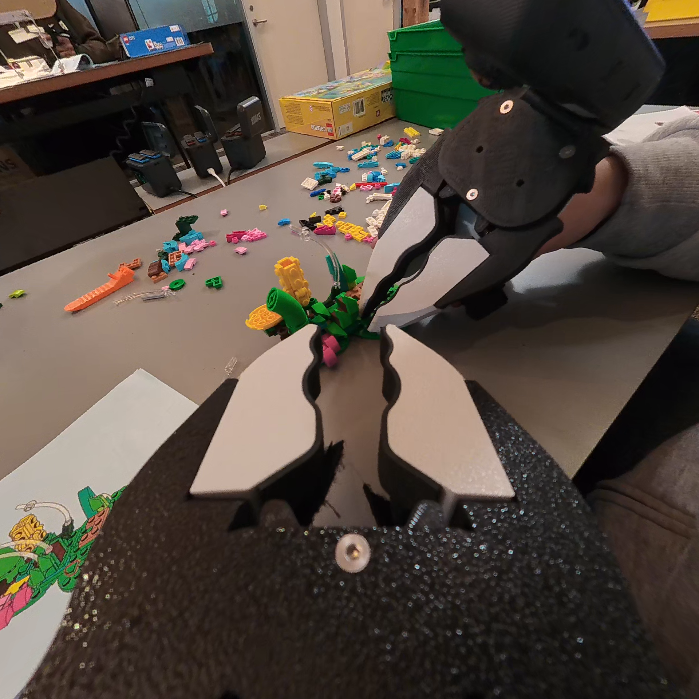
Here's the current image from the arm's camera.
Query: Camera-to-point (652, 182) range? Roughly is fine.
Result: Roughly 7 inches from the viewpoint.
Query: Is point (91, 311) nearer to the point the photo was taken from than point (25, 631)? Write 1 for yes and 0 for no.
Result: 0
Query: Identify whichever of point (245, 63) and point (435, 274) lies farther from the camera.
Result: Probably point (245, 63).
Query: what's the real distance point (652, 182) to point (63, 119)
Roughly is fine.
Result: They're about 72 inches apart.
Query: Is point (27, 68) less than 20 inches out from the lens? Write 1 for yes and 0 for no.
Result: 0
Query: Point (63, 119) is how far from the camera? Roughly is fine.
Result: 46 inches from the camera.
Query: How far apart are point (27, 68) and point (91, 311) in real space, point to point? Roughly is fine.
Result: Roughly 66 inches.
